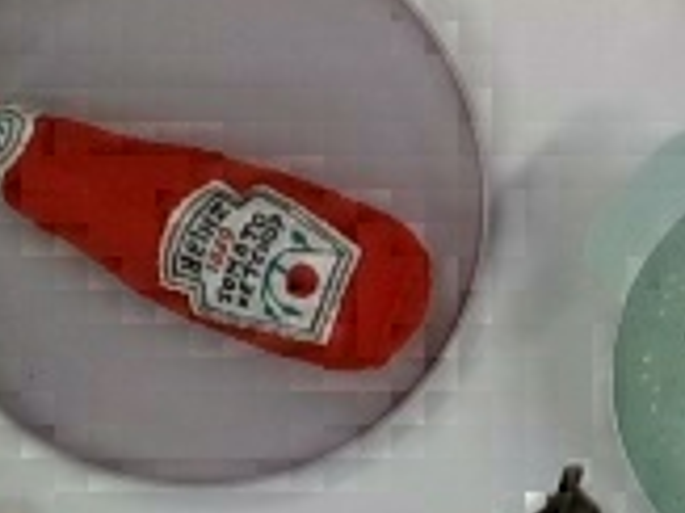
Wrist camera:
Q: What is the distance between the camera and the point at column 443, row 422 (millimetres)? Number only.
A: 587
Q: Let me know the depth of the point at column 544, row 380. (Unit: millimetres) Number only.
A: 583
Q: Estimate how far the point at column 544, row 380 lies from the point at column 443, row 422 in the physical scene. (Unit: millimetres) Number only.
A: 50
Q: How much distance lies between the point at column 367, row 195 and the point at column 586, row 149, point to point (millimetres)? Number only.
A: 102
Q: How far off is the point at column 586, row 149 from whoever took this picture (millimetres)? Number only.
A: 587
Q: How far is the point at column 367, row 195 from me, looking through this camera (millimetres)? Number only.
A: 586
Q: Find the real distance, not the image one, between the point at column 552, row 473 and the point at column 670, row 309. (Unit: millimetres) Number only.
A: 99
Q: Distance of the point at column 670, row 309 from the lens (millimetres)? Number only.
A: 535
